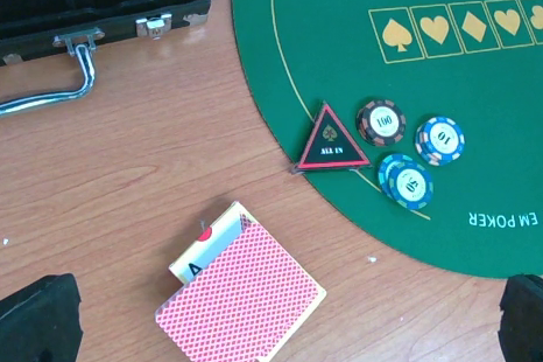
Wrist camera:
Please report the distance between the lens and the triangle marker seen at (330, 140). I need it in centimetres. About 36.6 centimetres from the camera.
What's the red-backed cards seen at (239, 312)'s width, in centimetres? Probably around 8.8 centimetres.
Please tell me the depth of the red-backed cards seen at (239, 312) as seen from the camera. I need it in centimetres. 29.2 centimetres, roughly.
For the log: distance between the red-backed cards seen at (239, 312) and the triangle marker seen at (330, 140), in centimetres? Approximately 14.8 centimetres.
